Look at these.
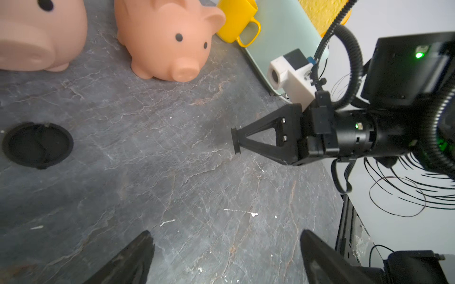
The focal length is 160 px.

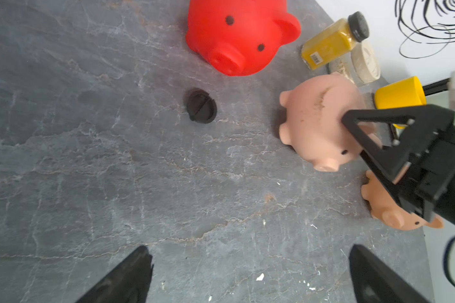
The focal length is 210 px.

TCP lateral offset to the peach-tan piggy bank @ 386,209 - 24.8 cm to the right
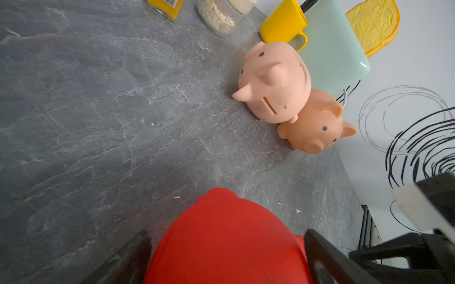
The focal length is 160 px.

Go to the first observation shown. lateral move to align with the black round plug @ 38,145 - 14.6 cm to the left
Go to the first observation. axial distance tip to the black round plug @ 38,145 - 4.8 cm
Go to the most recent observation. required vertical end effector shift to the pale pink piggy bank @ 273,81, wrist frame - 6.2 cm up
